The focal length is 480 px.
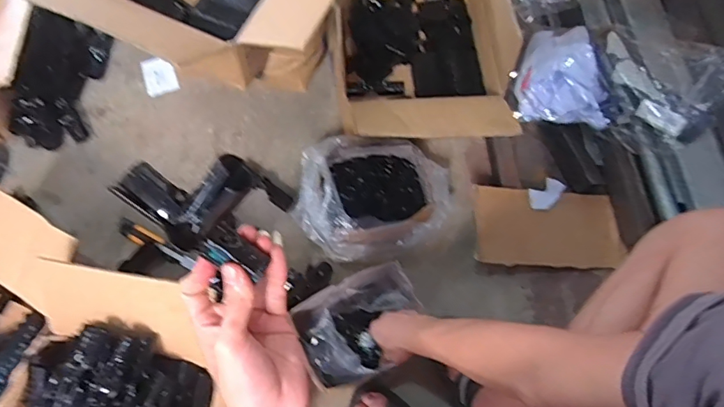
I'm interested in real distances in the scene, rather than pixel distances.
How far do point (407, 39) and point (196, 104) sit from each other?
1.538ft

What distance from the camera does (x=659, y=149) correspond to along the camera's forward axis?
2.923 feet

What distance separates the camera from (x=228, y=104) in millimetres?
1028

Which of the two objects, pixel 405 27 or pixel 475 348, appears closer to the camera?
pixel 475 348

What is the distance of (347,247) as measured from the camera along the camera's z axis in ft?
2.72

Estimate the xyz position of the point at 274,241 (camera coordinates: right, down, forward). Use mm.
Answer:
(-72, 31, 382)

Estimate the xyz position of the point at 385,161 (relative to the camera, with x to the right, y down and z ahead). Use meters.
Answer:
(0.043, -0.078, 0.923)

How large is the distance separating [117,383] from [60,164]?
0.57 meters

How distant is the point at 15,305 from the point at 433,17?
0.97 m

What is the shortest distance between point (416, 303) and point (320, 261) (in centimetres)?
20.0

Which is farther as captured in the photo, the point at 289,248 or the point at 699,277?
the point at 289,248

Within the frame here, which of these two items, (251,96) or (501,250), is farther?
(251,96)

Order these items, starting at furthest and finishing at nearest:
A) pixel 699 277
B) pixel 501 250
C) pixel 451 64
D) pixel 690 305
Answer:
1. pixel 451 64
2. pixel 501 250
3. pixel 699 277
4. pixel 690 305

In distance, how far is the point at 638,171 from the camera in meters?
0.92

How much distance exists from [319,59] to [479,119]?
39.6 centimetres

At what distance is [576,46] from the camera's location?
0.92m

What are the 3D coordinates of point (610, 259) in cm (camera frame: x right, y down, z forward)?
(44.9, 10.3, 91.8)

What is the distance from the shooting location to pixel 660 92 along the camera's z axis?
88.4cm

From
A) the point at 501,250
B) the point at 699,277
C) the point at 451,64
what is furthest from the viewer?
the point at 451,64

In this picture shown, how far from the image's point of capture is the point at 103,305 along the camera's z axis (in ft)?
2.13

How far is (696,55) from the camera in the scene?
0.88m

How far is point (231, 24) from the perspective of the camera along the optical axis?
0.93m

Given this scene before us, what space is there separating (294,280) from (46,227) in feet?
1.29
